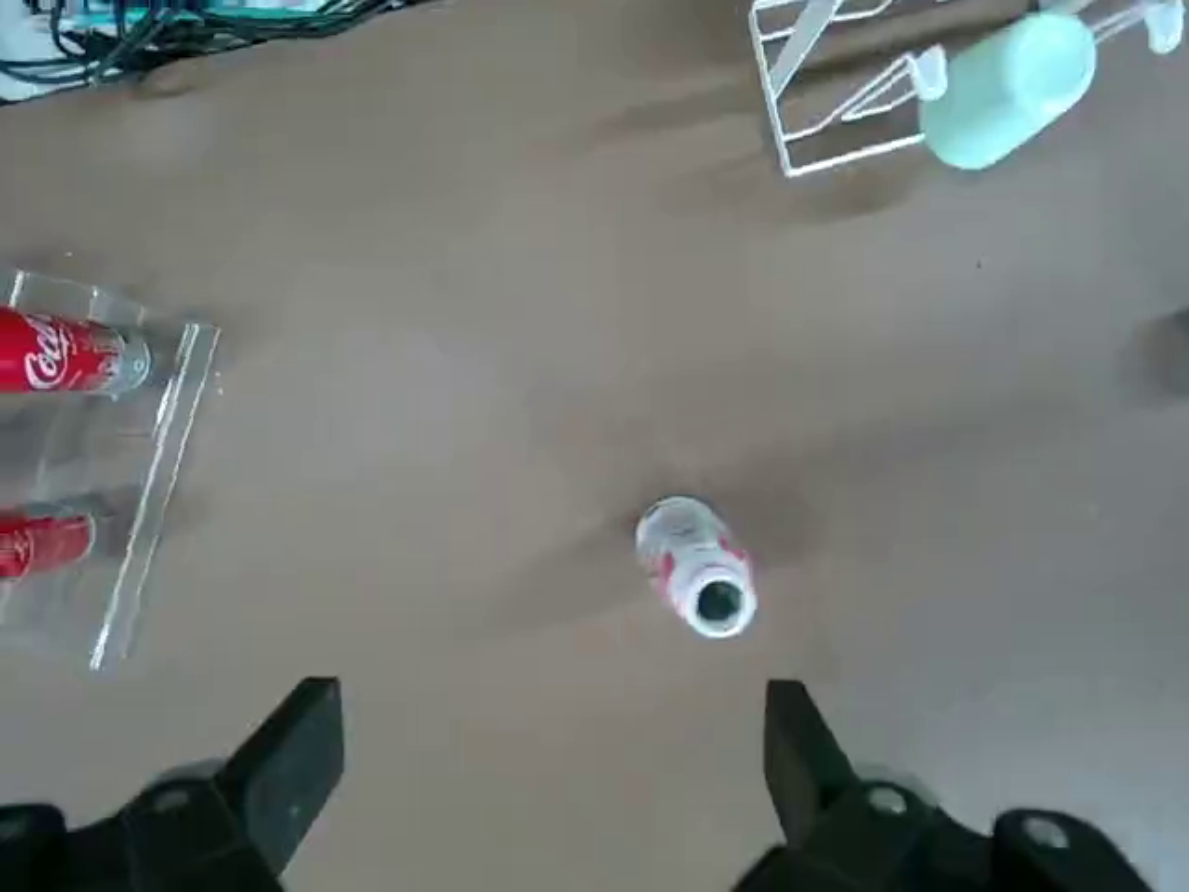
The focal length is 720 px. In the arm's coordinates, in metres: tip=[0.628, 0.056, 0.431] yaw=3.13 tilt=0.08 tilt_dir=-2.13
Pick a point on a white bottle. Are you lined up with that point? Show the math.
White bottle: at (688, 549)
Spot straight below the gripper: (574, 488)
Offset right in the image ≈ 0.070 m
Offset up in the image ≈ -0.022 m
Image right, in the arm's axes = (cos(yaw), sin(yaw)) = (cos(3.13), sin(3.13)) = (-1.000, 0.012)
Image up, in the arm's axes = (-sin(yaw), cos(yaw)) = (-0.012, -1.000)
Move = offset right · image right + offset up · image up = 0.070 · (-1.000, 0.012) + (-0.022) · (-0.012, -1.000) = (-0.070, 0.023) m
Target = tip + move = (0.628, 0.056) + (-0.070, 0.023) = (0.558, 0.079) m
Length of the move = √((-0.070)² + 0.023²) = 0.074 m
Lined up (within 0.02 m)? 0.074 ≥ 0.02, so no
